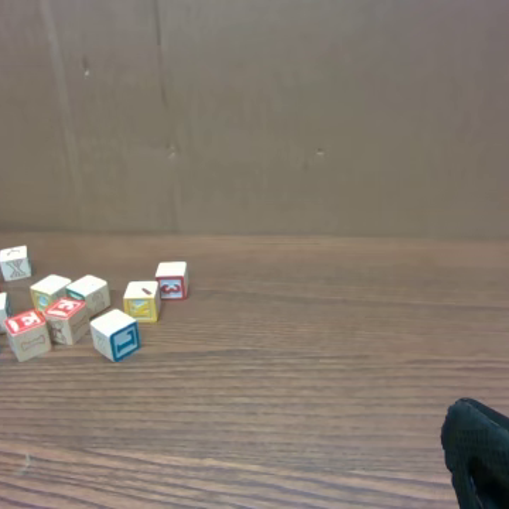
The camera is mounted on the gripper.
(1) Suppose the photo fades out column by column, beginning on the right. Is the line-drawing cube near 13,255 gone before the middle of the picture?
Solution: No.
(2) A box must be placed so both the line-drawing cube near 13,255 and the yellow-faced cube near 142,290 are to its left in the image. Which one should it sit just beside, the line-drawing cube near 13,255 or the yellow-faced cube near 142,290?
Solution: The yellow-faced cube.
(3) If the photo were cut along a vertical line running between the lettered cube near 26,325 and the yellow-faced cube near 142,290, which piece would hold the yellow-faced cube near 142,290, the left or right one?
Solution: Right.
